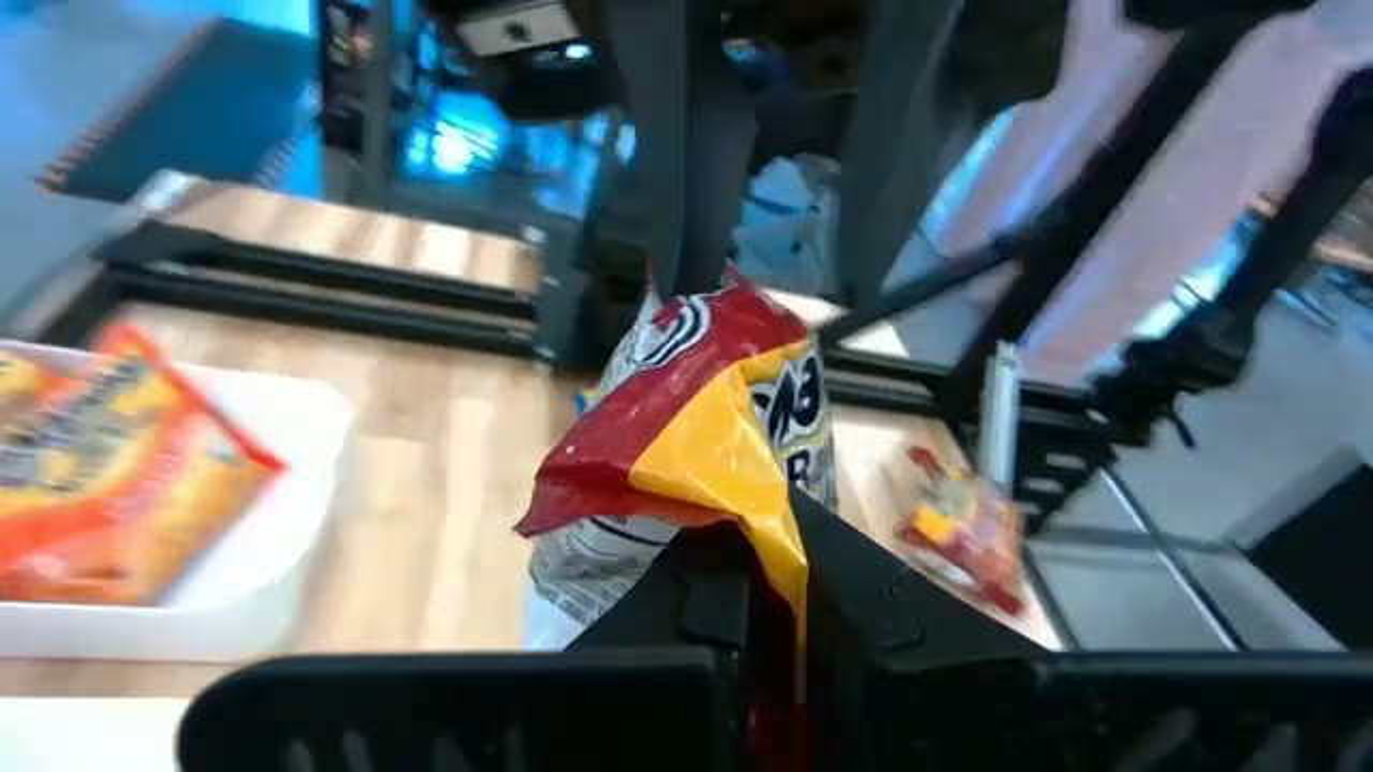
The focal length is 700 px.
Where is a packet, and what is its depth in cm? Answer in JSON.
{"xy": [136, 472], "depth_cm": 33.4}
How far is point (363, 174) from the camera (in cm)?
202.7
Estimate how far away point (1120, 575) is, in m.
2.041
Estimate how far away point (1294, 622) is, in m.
2.121
